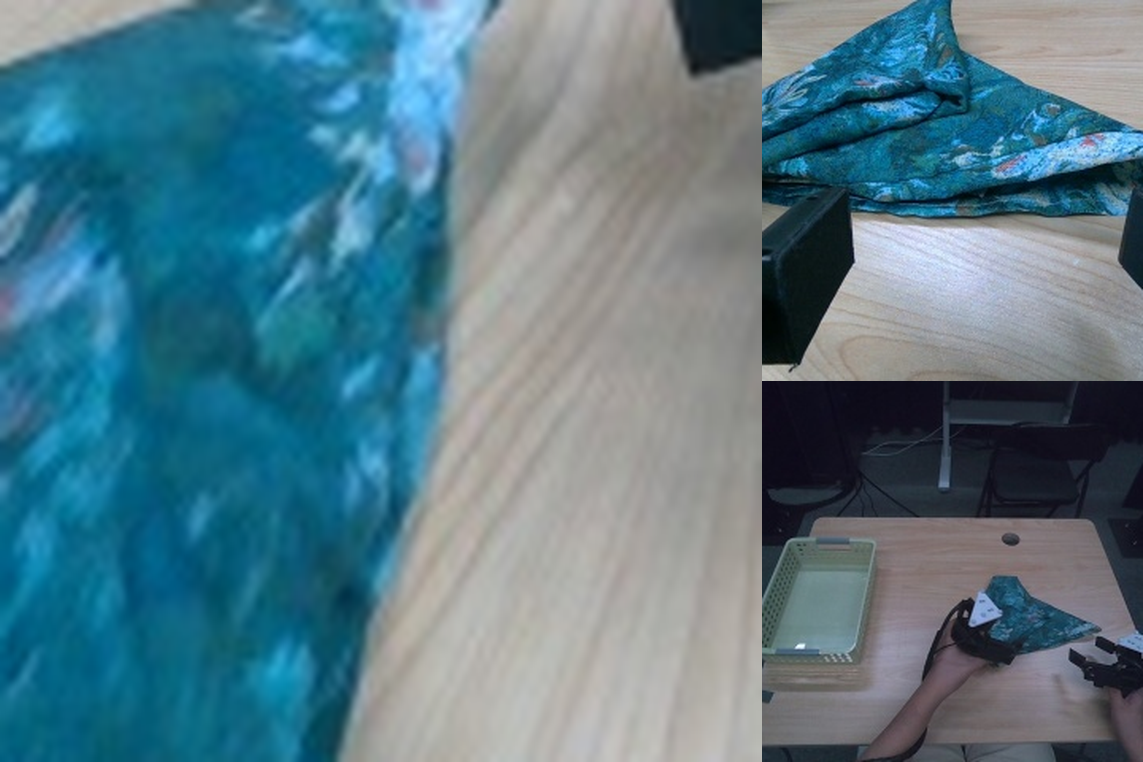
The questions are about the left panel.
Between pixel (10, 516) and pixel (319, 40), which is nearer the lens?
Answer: pixel (10, 516)
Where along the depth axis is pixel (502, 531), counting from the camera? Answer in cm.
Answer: about 23.7 cm
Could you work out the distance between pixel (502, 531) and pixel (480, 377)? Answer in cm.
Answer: about 2.9 cm
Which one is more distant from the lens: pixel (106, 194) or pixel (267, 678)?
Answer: pixel (106, 194)
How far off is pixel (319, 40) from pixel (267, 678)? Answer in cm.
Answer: about 11.5 cm
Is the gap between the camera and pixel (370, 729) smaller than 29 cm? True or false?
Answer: true
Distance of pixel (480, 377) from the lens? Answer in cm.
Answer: about 25.7 cm
